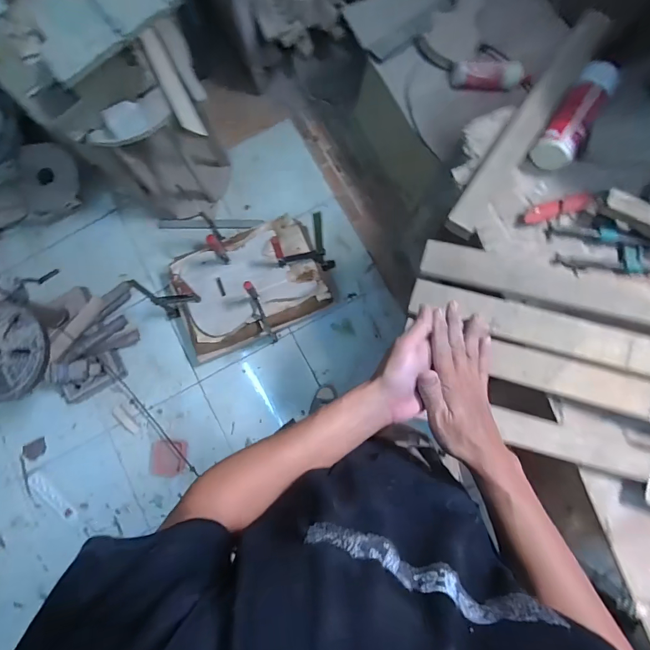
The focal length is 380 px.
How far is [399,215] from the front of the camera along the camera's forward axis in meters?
1.42

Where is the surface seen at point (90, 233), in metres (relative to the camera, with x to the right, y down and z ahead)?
(-0.970, -0.376, 1.511)

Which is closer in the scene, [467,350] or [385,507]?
[385,507]

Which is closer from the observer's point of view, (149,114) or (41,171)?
(149,114)

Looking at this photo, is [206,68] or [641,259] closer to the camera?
[641,259]

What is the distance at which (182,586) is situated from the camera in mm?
218

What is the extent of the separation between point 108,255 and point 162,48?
0.83 metres

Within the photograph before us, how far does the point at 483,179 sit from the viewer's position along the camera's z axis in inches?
28.86

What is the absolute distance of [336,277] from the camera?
1.44 meters

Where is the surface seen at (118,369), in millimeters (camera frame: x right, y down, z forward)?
(-772, 167, 1363)

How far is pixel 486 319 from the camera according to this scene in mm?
691

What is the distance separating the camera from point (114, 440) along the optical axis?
1347mm

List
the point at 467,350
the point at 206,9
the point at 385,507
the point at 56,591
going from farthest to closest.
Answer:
the point at 206,9 > the point at 467,350 > the point at 385,507 > the point at 56,591

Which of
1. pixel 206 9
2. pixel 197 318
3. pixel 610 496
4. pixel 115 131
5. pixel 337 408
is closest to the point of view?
pixel 337 408

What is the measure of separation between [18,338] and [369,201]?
4.026 feet

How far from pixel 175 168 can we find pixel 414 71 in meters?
0.84

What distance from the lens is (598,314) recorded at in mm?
674

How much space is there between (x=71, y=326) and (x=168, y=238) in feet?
1.65

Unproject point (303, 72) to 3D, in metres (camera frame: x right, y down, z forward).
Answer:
(-0.093, -0.970, 1.510)

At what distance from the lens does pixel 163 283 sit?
1484 mm

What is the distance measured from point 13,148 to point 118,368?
86.6 cm

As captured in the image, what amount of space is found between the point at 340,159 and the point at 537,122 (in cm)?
87.1

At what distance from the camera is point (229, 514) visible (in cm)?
34.6
